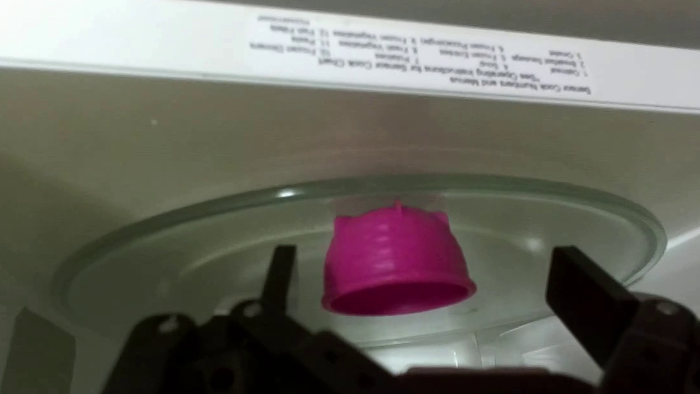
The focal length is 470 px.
From the viewpoint of this photo, pixel <94, 5> is 0.145 m away.
In the depth comparison of the pink vessel seen at <396, 260> and pixel <526, 383>, the closer one is pixel <526, 383>.
From where the picture was taken, pixel <555, 27> is about 0.213 m away.
Of pixel <431, 279> and pixel <436, 303>, the more distant from the viewpoint is pixel <436, 303>.
Relative to the camera, pixel <674, 257> sits at a depth of 0.315 m.
Measured from the camera, pixel <619, 278> is 0.317 m away.
